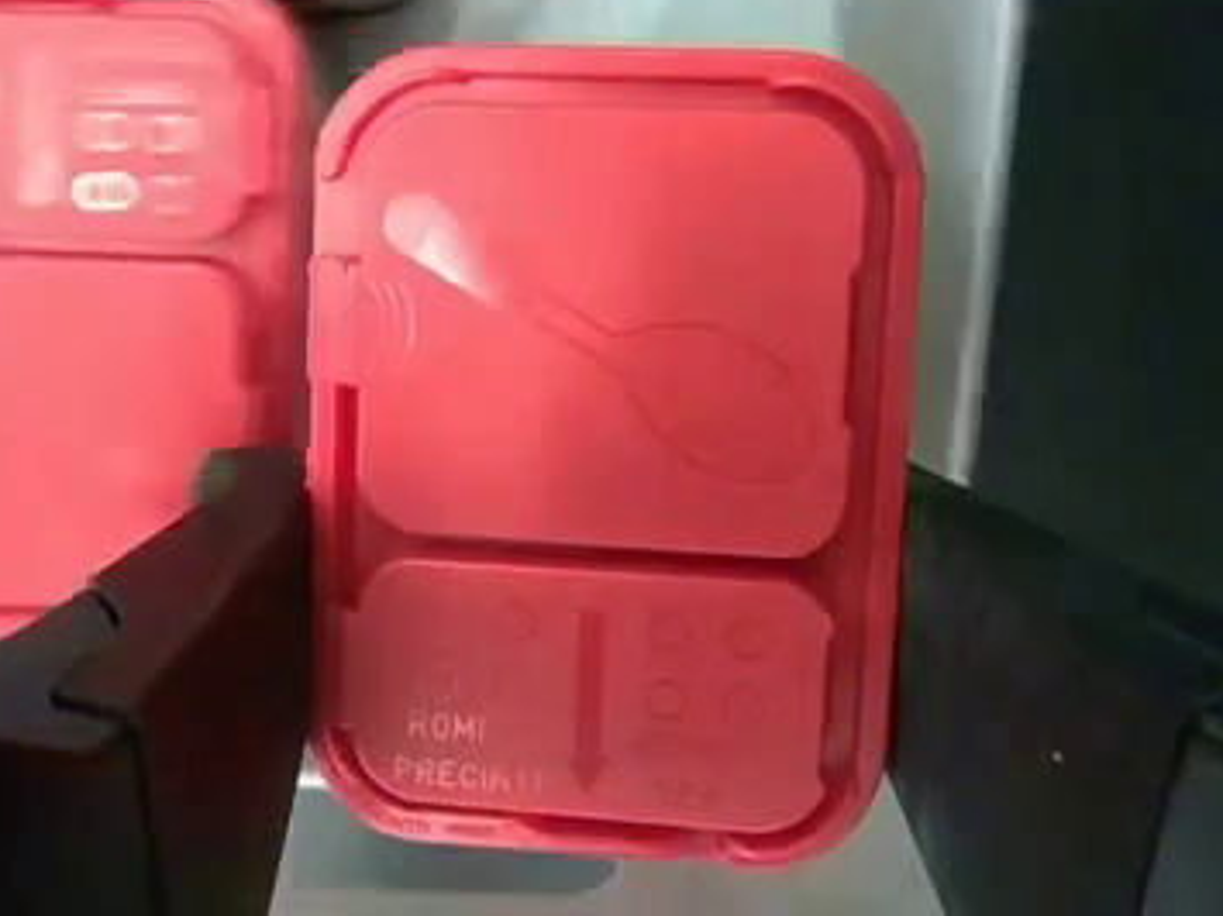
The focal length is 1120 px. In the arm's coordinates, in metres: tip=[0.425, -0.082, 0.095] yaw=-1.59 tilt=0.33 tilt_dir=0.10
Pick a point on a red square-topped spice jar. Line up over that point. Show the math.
Red square-topped spice jar: pixel (614, 435)
Going straight down, the gripper lands at: (571, 499)
Gap right in the image: about 0.003 m
Gap up in the image: about 0.009 m
Image right, in the arm's axes = (cos(yaw), sin(yaw)) = (cos(-1.59), sin(-1.59)) = (-0.019, -1.000)
Image up, in the arm's axes = (-sin(yaw), cos(yaw)) = (1.000, -0.019)
Move = gap right * image right + gap up * image up = 0.003 * (-0.019, -1.000) + 0.009 * (1.000, -0.019) = (0.009, -0.003) m
Target = tip + move = (0.425, -0.082) + (0.009, -0.003) = (0.434, -0.085) m
Distance to move = sqrt(0.009^2 + (-0.003)^2) = 0.009 m
Lined up already (within 0.02 m)? 0.009 < 0.02, so yes
